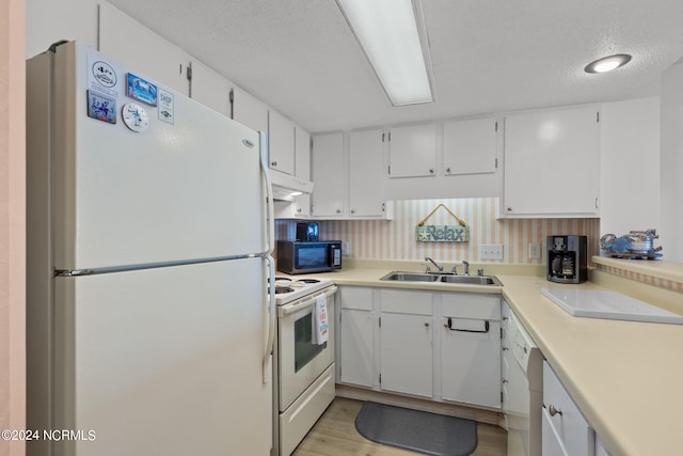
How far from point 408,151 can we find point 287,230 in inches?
50.3

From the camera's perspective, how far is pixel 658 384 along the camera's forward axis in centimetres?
77

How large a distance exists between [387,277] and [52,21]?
232 cm

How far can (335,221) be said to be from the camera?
124 inches

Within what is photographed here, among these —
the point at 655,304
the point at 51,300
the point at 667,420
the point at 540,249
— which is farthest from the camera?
the point at 540,249

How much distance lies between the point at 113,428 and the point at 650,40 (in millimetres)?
2447

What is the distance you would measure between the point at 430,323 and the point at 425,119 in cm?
153

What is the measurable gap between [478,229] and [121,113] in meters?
2.56

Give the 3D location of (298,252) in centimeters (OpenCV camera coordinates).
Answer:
(-34, 19, 259)

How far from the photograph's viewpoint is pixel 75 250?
73cm

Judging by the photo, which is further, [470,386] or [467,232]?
[467,232]

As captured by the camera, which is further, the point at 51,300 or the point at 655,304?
the point at 655,304

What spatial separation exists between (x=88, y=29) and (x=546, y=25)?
5.85ft

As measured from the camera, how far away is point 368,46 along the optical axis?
5.09 ft

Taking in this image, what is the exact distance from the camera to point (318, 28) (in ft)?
4.60

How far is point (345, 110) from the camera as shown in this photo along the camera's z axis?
2361 millimetres

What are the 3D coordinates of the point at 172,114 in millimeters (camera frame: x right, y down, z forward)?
(-499, -334, 961)

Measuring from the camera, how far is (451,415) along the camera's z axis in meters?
2.18

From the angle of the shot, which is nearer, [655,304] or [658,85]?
[655,304]

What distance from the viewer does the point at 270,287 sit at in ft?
4.73

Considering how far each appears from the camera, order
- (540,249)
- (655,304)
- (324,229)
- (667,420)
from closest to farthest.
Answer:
(667,420) < (655,304) < (540,249) < (324,229)

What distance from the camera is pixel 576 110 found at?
221 centimetres

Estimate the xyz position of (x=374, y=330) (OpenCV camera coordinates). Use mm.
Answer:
(233, 732, 2326)
